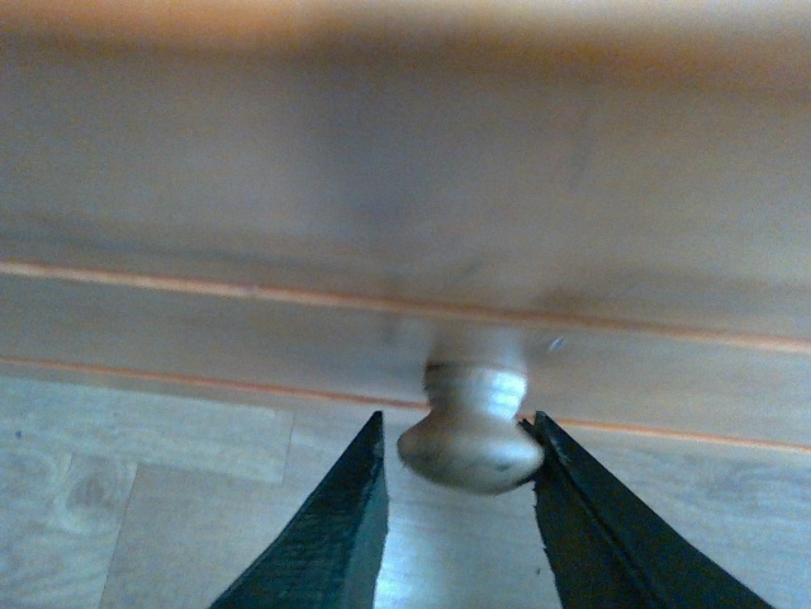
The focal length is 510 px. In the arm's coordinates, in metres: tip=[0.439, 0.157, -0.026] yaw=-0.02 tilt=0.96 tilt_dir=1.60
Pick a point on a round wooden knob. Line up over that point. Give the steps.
Round wooden knob: at (472, 438)
Where the gripper would land: (446, 423)
Gap right in the picture: about 0.004 m
Gap up in the picture: about -0.007 m
Picture right, in the arm's axes = (cos(yaw), sin(yaw)) = (cos(-0.02), sin(-0.02)) = (1.000, -0.020)
Picture up, in the arm's axes = (-sin(yaw), cos(yaw)) = (0.020, 1.000)
Move = gap right * picture right + gap up * picture up = 0.004 * (1.000, -0.020) + (-0.007) * (0.020, 1.000) = (0.004, -0.007) m
Goal = tip + move = (0.439, 0.157) + (0.004, -0.007) = (0.443, 0.150) m
Distance to move = sqrt(0.004^2 + (-0.007)^2) = 0.008 m
Lined up to begin with (within 0.02 m)? 0.008 < 0.02, so yes
